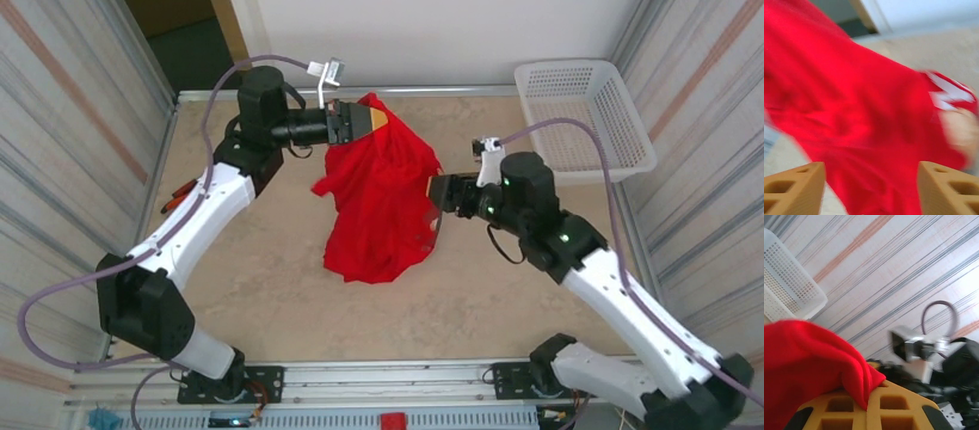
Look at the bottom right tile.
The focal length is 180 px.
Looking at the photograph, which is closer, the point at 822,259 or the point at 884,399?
the point at 884,399

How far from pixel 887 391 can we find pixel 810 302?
685mm

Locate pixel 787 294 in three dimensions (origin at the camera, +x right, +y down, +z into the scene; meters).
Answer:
(-0.335, -0.113, 0.676)

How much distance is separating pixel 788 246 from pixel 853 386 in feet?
2.526

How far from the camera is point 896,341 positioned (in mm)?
251

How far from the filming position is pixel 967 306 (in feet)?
2.211

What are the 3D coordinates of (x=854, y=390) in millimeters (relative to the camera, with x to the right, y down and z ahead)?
(-7, 26, 67)

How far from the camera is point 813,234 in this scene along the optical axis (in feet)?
2.145

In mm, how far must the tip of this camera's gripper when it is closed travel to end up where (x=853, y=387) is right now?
29

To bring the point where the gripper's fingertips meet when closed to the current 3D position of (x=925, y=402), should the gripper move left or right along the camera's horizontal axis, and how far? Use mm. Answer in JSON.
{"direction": "right", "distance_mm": 23}

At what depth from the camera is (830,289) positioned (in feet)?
2.362

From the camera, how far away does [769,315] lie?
52.5cm

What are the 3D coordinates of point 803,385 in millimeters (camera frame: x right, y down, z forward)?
(-28, 26, 71)

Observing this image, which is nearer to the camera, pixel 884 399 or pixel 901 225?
pixel 884 399

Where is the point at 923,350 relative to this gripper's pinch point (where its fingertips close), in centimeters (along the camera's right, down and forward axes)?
(7.1, 0.3, 13.8)

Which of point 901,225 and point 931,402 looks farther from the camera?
point 901,225

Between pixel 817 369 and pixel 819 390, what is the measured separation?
1.0 centimetres

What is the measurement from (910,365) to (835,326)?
56.6cm

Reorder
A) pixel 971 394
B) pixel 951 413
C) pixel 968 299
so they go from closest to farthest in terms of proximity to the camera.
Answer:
pixel 971 394 < pixel 951 413 < pixel 968 299

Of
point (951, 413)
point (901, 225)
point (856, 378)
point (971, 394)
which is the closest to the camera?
point (856, 378)

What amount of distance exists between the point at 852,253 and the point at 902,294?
0.816ft

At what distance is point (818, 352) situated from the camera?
0.064m

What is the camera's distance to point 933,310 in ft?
2.284

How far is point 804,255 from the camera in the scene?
0.685m

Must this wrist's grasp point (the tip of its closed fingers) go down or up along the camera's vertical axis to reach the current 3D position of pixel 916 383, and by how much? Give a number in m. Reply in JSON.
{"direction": "down", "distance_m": 0.047}

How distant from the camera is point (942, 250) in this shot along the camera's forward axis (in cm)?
61.9

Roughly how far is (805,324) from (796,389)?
2.8cm
